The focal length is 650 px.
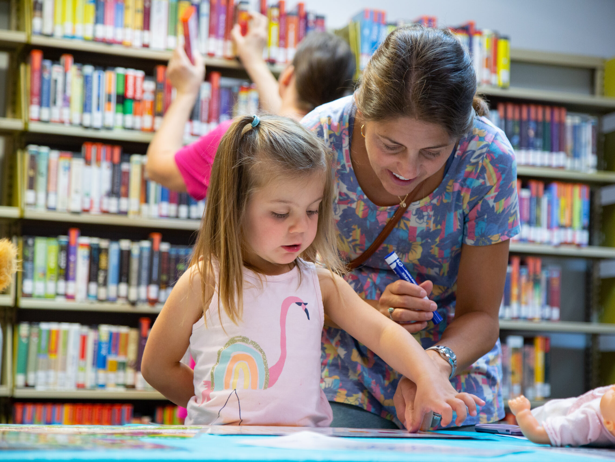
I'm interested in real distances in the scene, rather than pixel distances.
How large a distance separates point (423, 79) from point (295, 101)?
1.06 m

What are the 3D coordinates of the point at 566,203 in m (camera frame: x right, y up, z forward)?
(1.36, 0.15, 3.37)

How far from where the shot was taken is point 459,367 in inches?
46.0

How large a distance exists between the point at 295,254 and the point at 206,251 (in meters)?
0.15

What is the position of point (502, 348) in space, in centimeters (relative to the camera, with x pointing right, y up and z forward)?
(99, -60, 326)

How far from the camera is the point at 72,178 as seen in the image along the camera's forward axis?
2.88 m

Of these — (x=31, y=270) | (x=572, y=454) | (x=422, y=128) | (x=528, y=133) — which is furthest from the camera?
(x=528, y=133)

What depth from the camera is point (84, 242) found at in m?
2.87

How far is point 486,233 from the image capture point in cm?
128

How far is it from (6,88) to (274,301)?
8.35 ft

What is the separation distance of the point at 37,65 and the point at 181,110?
0.78 m

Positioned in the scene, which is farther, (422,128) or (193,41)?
(193,41)

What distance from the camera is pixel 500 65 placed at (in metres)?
3.32

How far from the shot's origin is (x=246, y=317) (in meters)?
1.06

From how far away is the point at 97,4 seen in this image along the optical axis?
2.93m

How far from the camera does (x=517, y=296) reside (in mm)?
3289

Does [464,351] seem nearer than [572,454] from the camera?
No

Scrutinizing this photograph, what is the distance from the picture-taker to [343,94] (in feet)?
7.30

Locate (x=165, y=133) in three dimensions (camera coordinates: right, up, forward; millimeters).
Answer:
(-528, 364, 2425)

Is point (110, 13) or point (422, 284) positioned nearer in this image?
point (422, 284)

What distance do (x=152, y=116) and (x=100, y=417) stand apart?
1.37m

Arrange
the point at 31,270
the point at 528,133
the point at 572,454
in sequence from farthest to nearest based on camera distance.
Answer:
the point at 528,133
the point at 31,270
the point at 572,454

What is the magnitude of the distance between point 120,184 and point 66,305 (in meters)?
0.58
